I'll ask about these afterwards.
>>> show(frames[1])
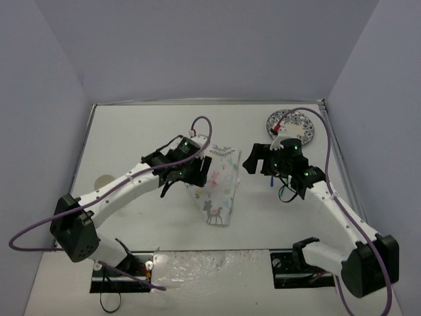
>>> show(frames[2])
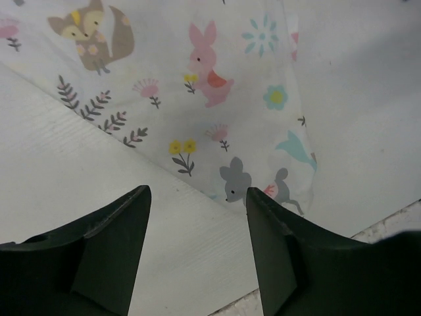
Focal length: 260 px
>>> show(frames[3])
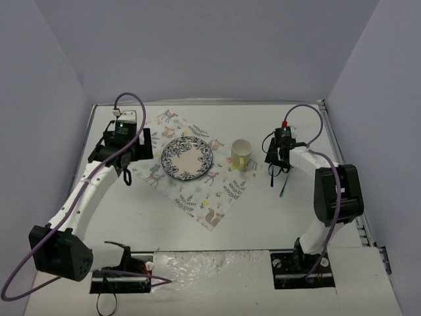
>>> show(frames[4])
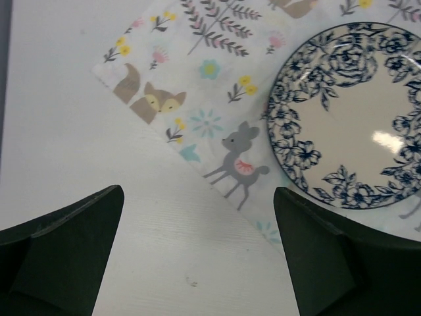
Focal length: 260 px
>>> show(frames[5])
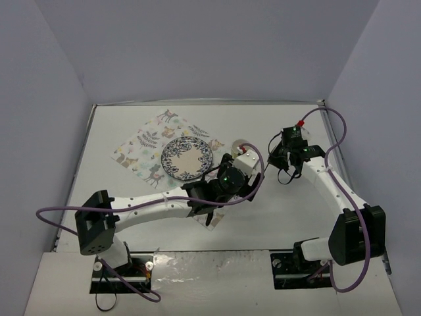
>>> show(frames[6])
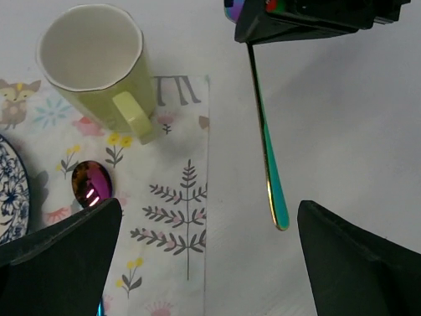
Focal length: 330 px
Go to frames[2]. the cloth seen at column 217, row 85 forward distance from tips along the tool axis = 5.7 in.
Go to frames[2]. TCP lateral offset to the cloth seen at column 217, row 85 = 0.6 in to the right.
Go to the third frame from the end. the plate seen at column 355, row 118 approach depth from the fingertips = 6.1 in.
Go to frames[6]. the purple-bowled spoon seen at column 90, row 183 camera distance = 12.2 in.
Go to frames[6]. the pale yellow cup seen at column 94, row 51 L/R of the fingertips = Left.
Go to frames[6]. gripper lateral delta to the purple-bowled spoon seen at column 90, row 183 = 4.7 in to the left.
